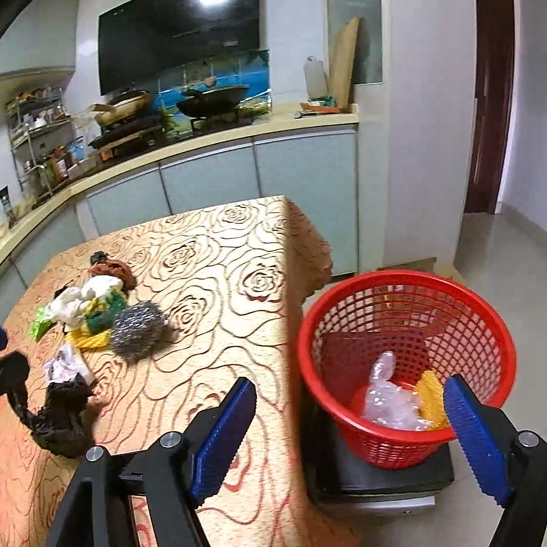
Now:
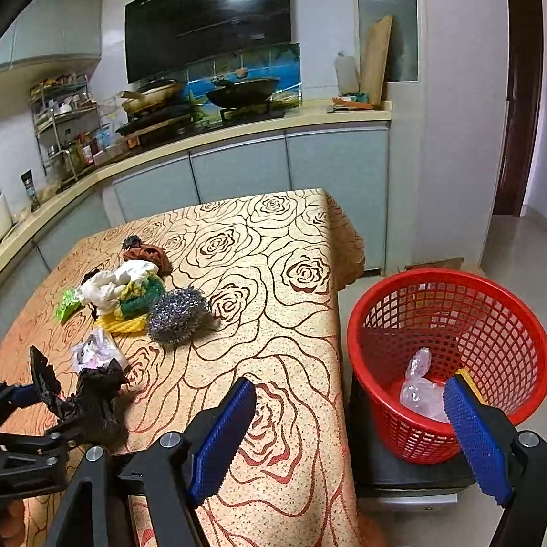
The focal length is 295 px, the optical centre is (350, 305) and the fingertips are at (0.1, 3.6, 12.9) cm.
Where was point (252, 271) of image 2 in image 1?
[210, 282]
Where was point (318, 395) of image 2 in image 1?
[267, 404]
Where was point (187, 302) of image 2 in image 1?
[144, 316]
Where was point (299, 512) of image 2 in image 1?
[249, 520]
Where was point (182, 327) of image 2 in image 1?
[141, 341]
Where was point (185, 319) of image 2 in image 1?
[143, 332]
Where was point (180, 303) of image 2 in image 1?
[137, 317]
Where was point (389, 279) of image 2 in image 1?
[343, 284]
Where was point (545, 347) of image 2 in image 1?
[508, 345]
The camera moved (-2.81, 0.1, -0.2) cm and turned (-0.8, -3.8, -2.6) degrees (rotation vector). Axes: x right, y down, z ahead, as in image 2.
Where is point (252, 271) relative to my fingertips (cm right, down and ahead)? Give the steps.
In image 1: (210, 282)
Lens distortion: too large to triangulate
Depth by eye ≈ 33.9 cm
Right of the camera ≈ -11.7 cm
Down from the camera ≈ -4.2 cm
Offset = (right, down, depth) − fingertips = (-11.7, -4.2, 33.9) − (0.1, 3.6, 12.9) = (-11.8, -7.8, 21.0) cm
Between the fingers? no
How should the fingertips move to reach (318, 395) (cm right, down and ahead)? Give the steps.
In image 1: (267, 404)
Lens distortion: too large to triangulate
Depth by eye ≈ 21.5 cm
Right of the camera ≈ -2.4 cm
Down from the camera ≈ 6.8 cm
Offset = (right, down, depth) − fingertips = (-2.4, 6.8, 21.5) − (0.1, 3.6, 12.9) = (-2.5, 3.2, 8.6) cm
Between the fingers? no
